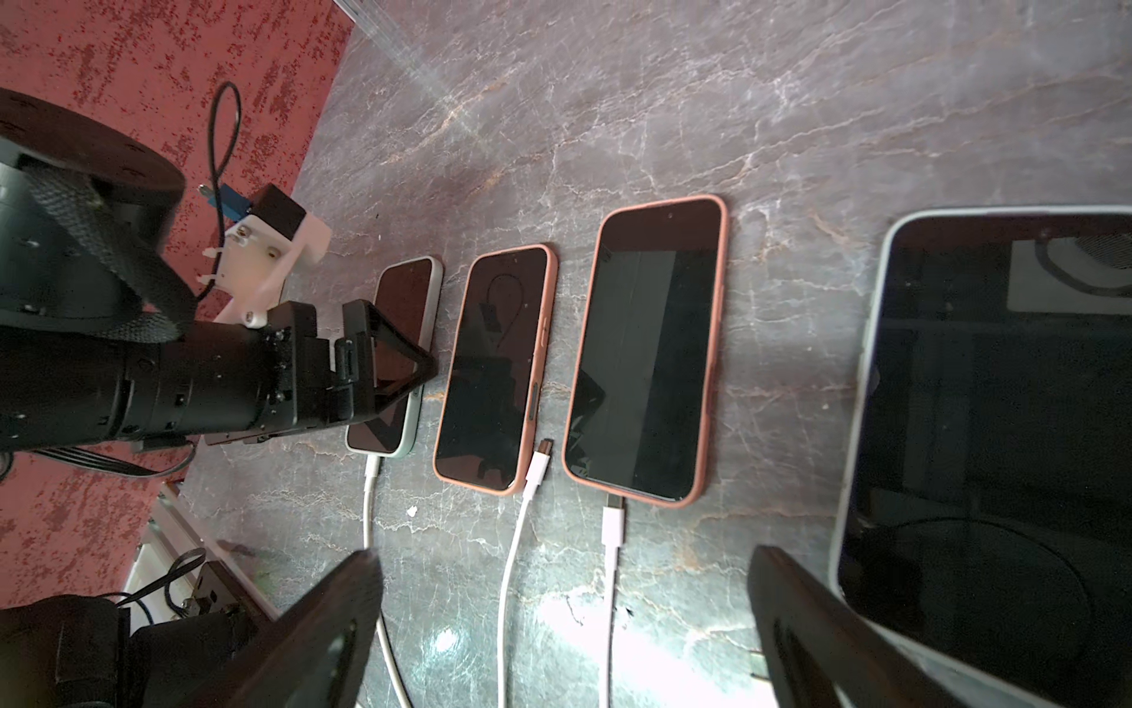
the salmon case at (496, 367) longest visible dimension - 15 cm
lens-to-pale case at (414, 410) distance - 30 cm
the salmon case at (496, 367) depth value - 26 cm
